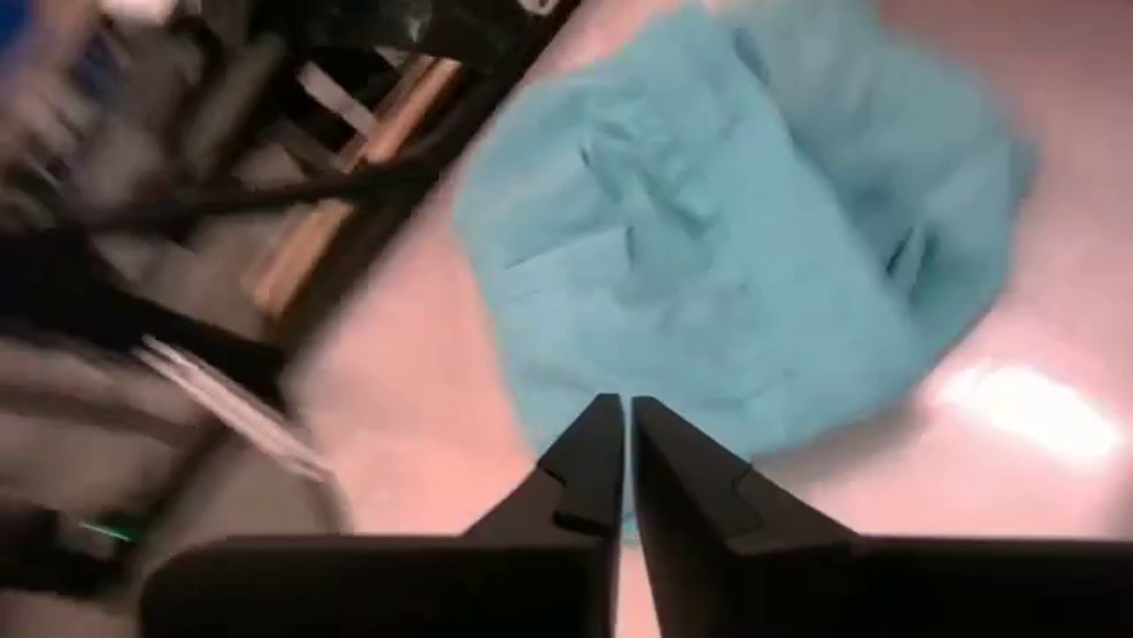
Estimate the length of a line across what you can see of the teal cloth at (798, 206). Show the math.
Physical span ≈ 25.7 cm
Opposite edges: (491, 307), (1015, 136)
Span in pixels = √((1015 − 491)² + (307 − 136)²) = 551 px
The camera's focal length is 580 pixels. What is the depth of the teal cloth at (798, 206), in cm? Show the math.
Depth = focal length × physical span / span in pixels = 580 × 25.7 / 551 = 27.1 cm
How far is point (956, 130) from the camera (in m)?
0.27
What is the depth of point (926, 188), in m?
0.27
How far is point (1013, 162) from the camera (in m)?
0.25
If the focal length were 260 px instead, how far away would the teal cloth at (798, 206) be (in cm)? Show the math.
Depth = focal length × physical span / span in pixels = 260 × 25.7 / 551 = 12.1 cm
